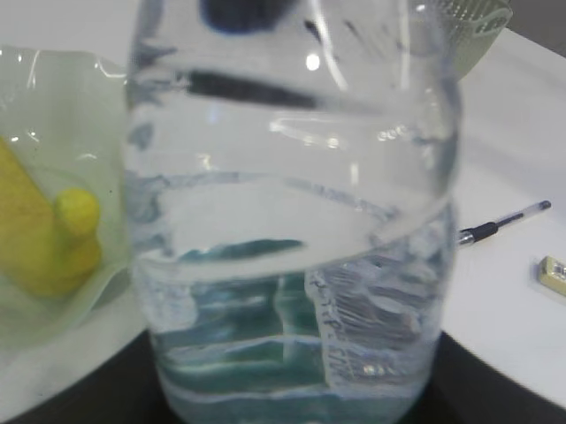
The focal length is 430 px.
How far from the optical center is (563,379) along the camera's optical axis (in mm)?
265

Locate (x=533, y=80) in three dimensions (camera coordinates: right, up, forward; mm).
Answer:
(345, 162, 606)

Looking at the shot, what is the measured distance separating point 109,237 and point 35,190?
47 millimetres

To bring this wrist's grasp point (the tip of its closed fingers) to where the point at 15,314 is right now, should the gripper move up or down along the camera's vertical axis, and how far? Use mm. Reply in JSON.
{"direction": "down", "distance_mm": 25}

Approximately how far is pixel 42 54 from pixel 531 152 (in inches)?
17.89

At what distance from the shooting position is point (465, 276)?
0.31 metres

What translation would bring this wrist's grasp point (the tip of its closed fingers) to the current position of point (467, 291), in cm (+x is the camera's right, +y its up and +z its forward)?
(12.3, -3.2, 17.8)

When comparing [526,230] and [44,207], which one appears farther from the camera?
[526,230]

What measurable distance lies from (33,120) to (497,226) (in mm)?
348

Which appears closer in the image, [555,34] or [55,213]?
[55,213]

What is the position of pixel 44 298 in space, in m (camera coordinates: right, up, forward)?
(-0.109, -0.045, 0.199)

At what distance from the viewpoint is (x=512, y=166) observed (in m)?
0.43

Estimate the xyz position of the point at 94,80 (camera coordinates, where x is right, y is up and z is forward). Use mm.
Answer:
(-127, 79, 295)

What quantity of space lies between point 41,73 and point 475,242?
333 millimetres

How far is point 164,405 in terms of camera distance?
67mm

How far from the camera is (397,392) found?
0.08m

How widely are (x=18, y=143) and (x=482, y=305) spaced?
0.32m

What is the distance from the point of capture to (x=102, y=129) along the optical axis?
29.8 centimetres

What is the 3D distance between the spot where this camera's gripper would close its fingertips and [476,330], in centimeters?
20.3

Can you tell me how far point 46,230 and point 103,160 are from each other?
12.2 cm

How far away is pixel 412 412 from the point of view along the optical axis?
2.93 inches

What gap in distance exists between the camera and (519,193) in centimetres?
40.0

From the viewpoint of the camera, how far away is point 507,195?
0.39m

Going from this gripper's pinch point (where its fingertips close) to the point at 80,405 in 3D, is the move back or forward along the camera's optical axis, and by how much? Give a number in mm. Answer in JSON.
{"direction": "back", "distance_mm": 56}

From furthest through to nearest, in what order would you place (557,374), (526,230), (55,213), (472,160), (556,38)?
(556,38), (472,160), (526,230), (557,374), (55,213)

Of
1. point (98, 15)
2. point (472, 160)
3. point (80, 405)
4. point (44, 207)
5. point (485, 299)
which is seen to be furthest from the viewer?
point (98, 15)

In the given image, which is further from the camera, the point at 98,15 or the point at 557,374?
the point at 98,15
